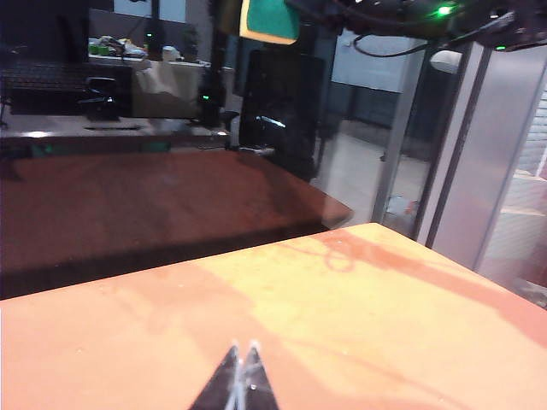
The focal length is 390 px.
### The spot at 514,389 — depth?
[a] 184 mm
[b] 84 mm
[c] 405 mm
c

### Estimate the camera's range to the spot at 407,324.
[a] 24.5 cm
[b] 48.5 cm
b

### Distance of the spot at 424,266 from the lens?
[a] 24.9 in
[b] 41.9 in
a

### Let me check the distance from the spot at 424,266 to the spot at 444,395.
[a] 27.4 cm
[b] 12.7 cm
a

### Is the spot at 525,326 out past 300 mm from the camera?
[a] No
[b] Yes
b

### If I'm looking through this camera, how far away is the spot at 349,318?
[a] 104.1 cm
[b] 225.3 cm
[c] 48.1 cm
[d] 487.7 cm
c

